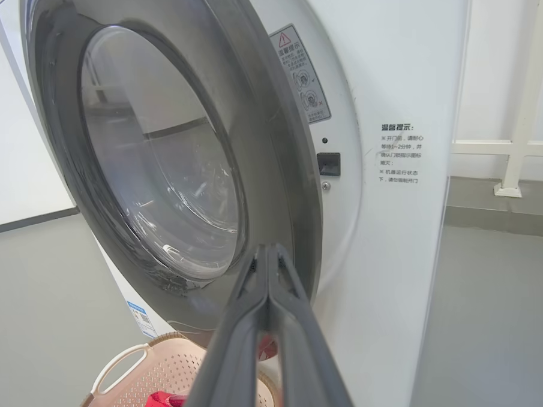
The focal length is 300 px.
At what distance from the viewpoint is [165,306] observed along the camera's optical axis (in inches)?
16.33

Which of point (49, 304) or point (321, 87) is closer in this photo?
point (321, 87)

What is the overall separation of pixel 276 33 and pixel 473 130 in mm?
878

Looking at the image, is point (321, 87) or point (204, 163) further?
point (204, 163)

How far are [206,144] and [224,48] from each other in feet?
0.59

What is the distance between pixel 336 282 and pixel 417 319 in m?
0.08

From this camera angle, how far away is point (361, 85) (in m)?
0.21

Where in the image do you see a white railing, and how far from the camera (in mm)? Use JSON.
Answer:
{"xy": [523, 145], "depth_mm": 789}

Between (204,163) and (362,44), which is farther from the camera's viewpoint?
(204,163)

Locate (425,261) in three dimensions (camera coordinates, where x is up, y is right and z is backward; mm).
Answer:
(-47, 126, -247)

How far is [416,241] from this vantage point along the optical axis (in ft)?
0.80

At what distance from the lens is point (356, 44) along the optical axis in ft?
0.66

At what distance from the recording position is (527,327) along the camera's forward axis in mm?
583

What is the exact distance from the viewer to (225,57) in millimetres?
149

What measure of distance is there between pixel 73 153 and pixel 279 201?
0.37m

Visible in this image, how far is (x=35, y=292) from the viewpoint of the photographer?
884 mm

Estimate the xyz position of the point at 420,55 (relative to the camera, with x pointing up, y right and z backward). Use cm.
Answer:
(9.4, 9.4, -18.8)

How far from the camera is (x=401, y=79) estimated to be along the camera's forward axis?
19.9cm
